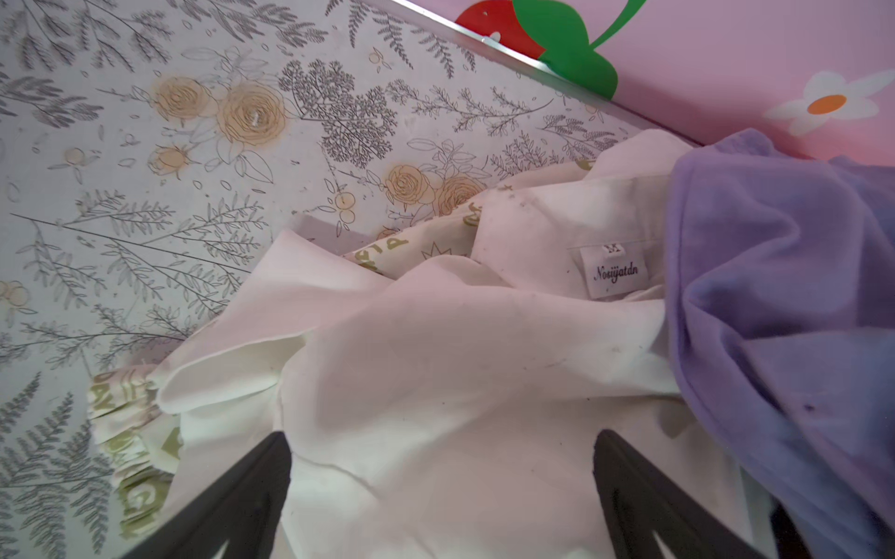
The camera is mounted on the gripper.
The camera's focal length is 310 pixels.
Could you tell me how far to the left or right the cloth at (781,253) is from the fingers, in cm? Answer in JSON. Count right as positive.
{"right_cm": 12.1}
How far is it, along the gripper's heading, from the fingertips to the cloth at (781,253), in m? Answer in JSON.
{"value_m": 0.038}
